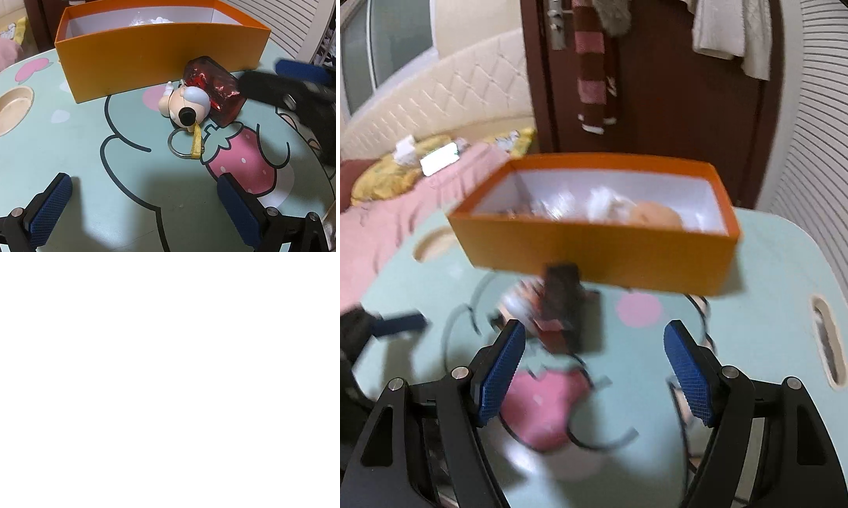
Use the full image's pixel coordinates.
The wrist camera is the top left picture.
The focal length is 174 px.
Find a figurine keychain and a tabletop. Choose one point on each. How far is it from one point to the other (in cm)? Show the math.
Figurine keychain: pixel (184, 108), depth ≈ 11.7 cm
Tabletop: pixel (32, 173), depth ≈ 11.4 cm
Offset in the image plane ≈ 12.7 cm
Depth offset = 11.7 - 11.4 = 0.3 cm
Distance = √(offset in the image plane² + depth offset²) = √(12.7² + 0.3²) = 12.7 cm
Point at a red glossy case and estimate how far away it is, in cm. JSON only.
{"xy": [215, 91], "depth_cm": 12.4}
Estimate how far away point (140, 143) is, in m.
0.13
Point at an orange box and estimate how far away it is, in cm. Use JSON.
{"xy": [162, 58], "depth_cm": 14.8}
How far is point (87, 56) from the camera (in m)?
0.12
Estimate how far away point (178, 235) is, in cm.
9.1
